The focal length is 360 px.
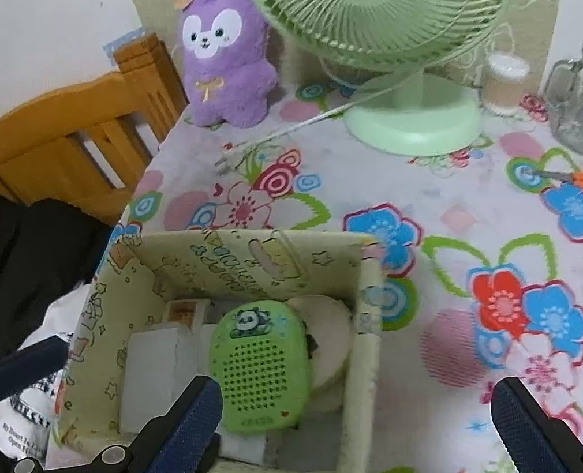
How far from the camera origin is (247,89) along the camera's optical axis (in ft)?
1.41

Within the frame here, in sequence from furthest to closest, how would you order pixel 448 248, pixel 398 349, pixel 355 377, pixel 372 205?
pixel 372 205 > pixel 448 248 > pixel 398 349 > pixel 355 377

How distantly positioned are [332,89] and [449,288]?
0.34 metres

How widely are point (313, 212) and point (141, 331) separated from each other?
19.6cm

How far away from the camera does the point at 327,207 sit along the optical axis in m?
0.35

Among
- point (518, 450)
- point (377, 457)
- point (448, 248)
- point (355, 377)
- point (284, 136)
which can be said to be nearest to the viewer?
point (518, 450)

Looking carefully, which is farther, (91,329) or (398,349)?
(398,349)

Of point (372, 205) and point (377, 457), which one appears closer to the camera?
point (377, 457)

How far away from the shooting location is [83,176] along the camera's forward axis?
73.5cm

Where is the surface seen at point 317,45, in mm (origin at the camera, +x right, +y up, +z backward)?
(16, 175, -290)

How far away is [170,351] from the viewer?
22.7cm

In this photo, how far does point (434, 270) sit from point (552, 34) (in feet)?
1.30

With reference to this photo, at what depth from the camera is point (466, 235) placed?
0.979 ft

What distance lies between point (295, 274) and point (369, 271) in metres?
0.06

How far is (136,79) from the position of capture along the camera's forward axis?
492mm

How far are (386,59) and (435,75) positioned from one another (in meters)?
0.21

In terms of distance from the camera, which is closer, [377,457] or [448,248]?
[377,457]

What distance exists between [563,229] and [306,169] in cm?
28.2

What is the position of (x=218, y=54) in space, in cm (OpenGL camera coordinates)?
(-9.9, 22.8, -40.0)

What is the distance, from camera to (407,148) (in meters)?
0.37

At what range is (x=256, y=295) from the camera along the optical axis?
275 mm

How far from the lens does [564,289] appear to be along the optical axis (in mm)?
242

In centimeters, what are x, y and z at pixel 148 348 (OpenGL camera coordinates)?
(-10.6, -7.6, -23.4)
